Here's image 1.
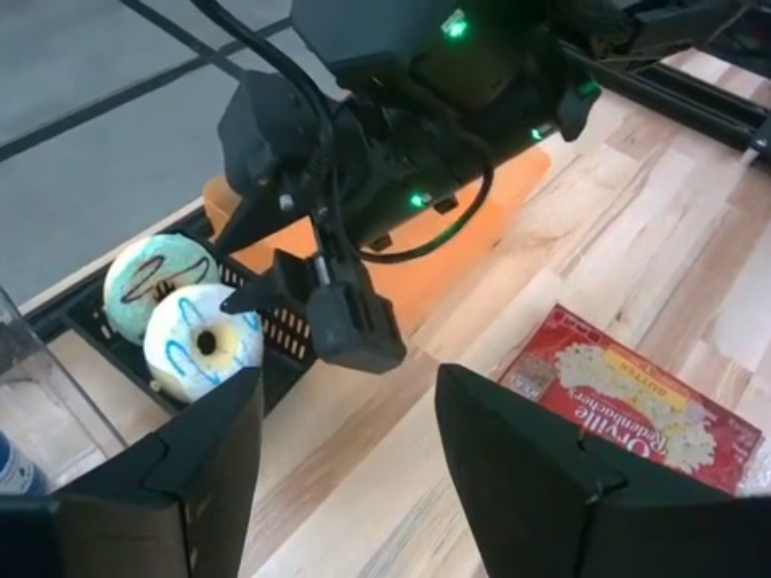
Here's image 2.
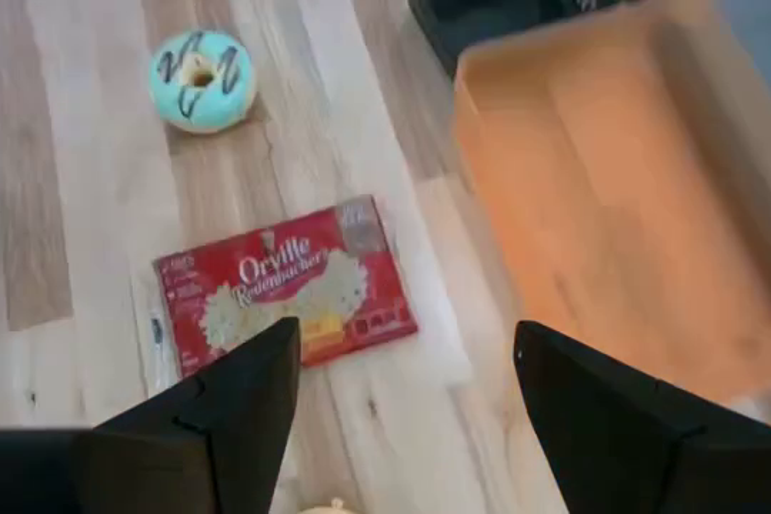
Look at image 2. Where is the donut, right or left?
Left

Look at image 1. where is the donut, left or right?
Left

